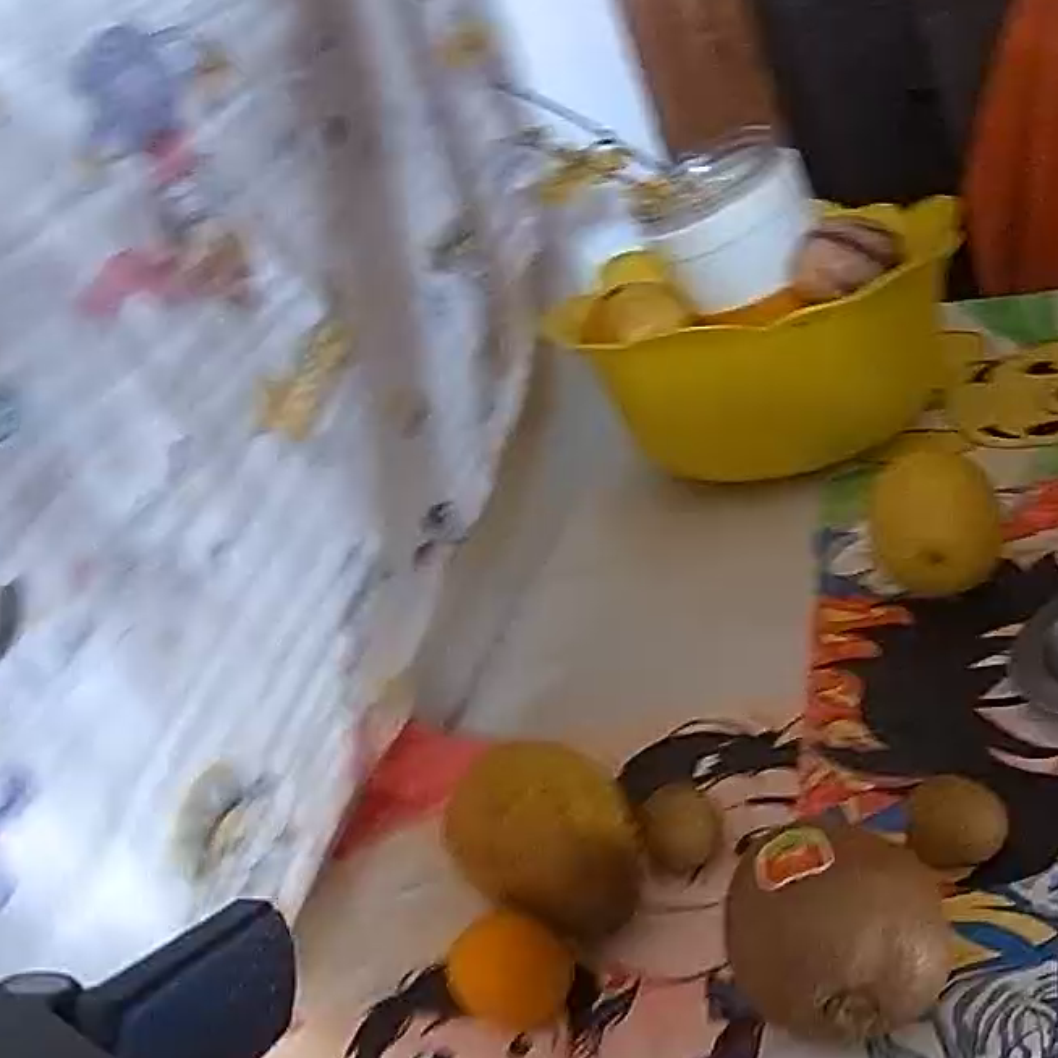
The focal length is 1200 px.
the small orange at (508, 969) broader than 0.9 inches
Yes
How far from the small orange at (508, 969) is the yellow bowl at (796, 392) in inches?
12.2 inches
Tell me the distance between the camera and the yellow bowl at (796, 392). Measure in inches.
21.0 inches
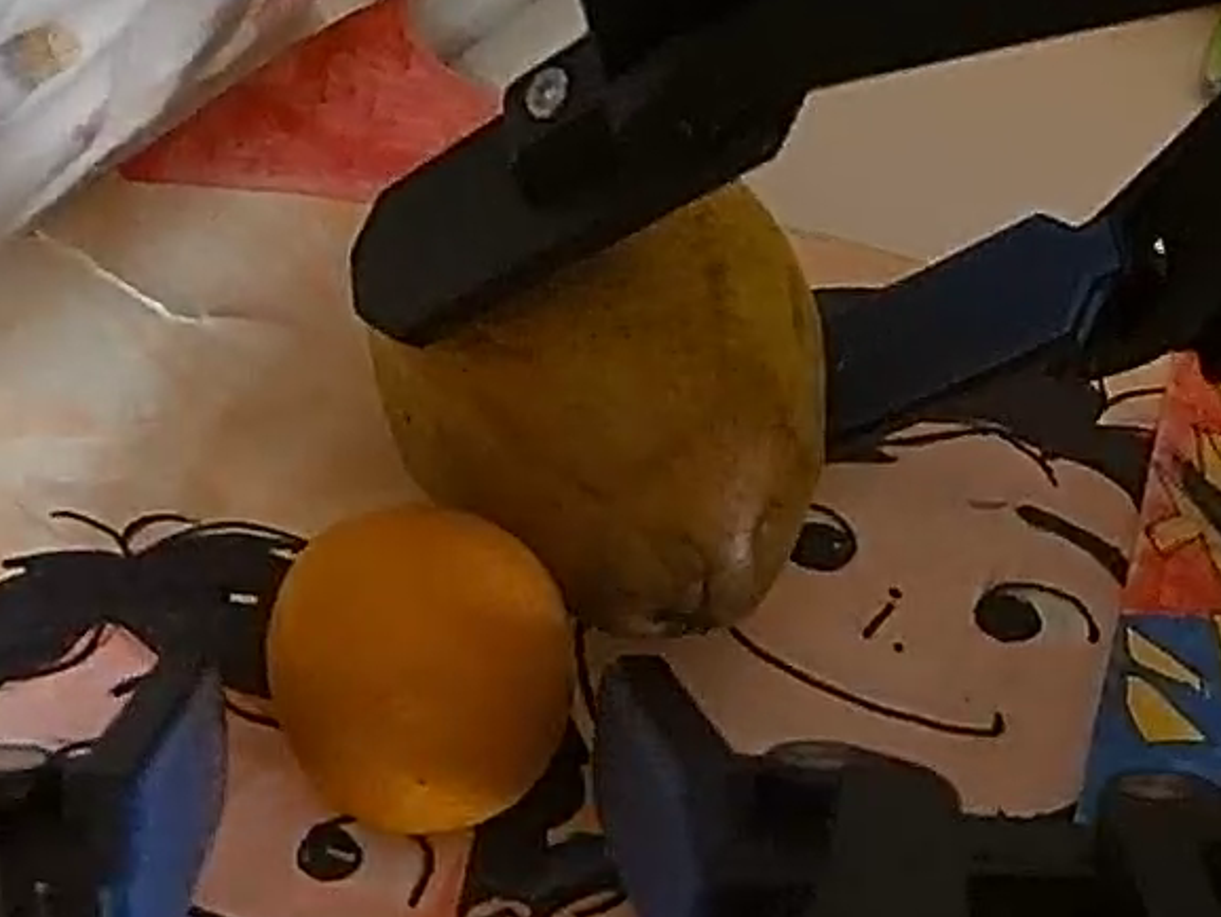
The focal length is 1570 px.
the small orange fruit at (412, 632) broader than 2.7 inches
No
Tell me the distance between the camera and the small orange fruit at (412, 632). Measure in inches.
6.0 inches
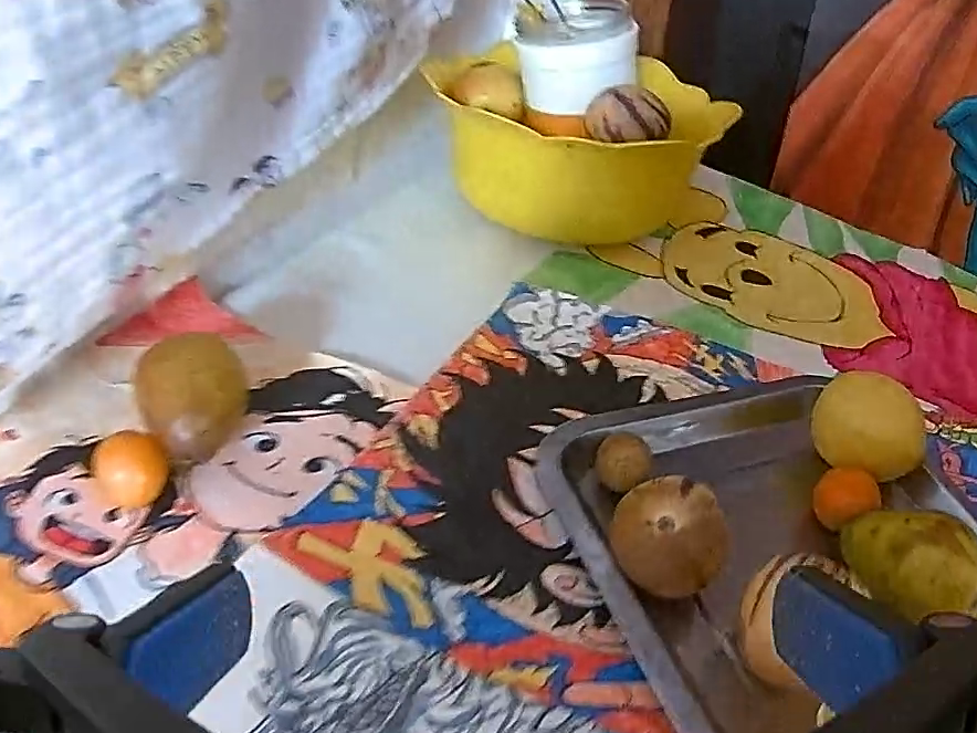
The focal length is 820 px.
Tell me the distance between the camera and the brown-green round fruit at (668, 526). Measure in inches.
12.4 inches
